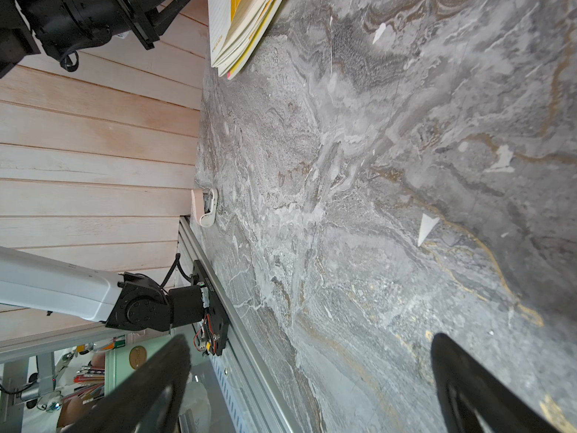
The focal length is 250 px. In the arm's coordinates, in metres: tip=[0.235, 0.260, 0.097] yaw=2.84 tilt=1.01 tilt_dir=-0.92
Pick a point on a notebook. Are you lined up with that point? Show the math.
Notebook: pixel (239, 22)
Where the gripper would land if lowered straight down: (428, 304)
Gap right in the picture ~ -0.211 m
Gap up in the picture ~ 0.270 m
Picture right, in the arm's axes = (cos(yaw), sin(yaw)) = (cos(2.84), sin(2.84)) = (-0.955, 0.297)
Picture up, in the arm's axes = (-sin(yaw), cos(yaw)) = (-0.297, -0.955)
Move = gap right * picture right + gap up * picture up = -0.211 * (-0.955, 0.297) + 0.270 * (-0.297, -0.955) = (0.121, -0.321) m
Target = tip + move = (0.235, 0.260) + (0.121, -0.321) = (0.356, -0.061) m
Distance to move = sqrt(0.121**2 + (-0.321)**2) = 0.343 m
Lined up (within 0.02 m)? 0.343 >= 0.02, so no
